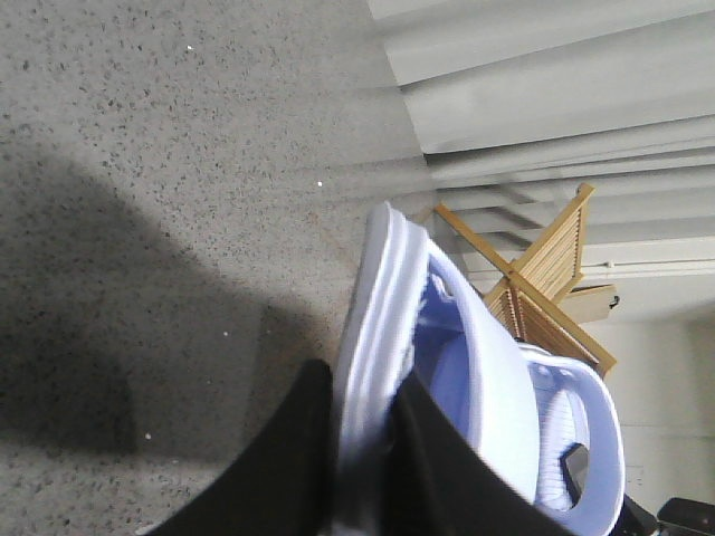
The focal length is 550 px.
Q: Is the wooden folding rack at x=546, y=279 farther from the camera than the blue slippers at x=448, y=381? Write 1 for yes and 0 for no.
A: 1
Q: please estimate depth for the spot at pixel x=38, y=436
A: 19.8 centimeters
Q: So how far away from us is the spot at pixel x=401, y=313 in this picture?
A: 10.1 centimeters
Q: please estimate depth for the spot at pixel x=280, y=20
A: 42.0 centimeters
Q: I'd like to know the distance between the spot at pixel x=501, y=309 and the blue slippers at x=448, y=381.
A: 89.0 centimeters
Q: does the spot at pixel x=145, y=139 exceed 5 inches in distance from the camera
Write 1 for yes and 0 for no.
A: 1
